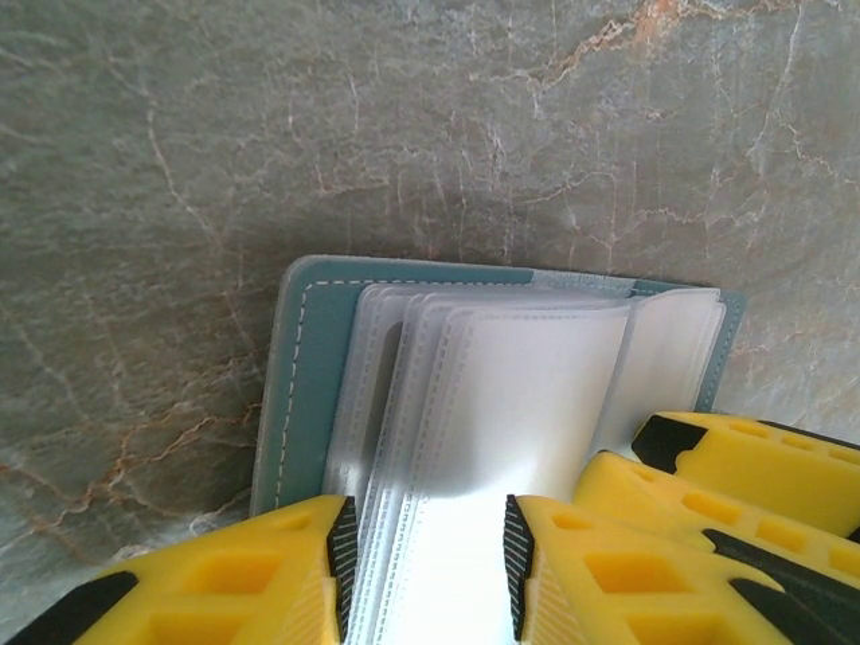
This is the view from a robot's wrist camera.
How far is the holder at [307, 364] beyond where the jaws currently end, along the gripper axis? 0.4 inches
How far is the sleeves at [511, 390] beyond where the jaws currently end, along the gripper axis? 0.9 inches
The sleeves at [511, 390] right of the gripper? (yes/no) Yes
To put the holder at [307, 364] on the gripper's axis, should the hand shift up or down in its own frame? Up
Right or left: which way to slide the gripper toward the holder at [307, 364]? Left
